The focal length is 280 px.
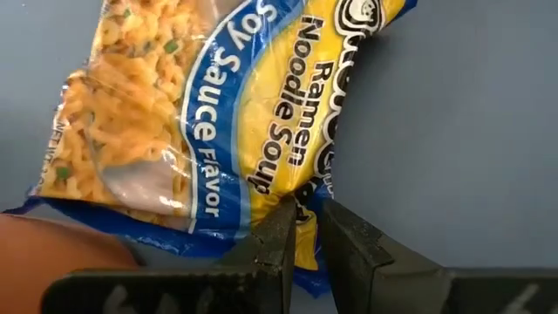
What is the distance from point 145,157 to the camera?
9.7 centimetres

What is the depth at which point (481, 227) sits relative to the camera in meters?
0.10

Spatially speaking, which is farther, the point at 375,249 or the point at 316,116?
the point at 316,116

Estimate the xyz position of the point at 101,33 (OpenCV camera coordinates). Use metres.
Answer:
(-0.064, -0.044, 0.099)

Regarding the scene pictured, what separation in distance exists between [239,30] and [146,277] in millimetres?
86

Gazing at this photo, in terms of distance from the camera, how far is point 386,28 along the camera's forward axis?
0.12 m

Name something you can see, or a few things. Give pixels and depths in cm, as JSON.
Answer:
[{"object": "blue-and-yellow soy sauce packet", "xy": [226, 122], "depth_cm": 9.7}]

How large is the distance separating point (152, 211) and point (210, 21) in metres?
0.07

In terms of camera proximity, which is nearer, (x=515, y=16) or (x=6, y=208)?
(x=515, y=16)

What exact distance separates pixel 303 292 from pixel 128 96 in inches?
3.73

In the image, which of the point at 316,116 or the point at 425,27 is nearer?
the point at 316,116

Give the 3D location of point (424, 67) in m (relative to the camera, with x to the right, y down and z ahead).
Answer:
(0.058, -0.037, 0.114)

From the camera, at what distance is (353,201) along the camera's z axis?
10.9 centimetres

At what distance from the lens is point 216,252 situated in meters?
0.11

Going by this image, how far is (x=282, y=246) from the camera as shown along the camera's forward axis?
67 mm

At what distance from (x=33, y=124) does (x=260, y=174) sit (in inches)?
6.17

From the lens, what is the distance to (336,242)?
82 millimetres

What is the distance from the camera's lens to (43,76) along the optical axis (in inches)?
6.80
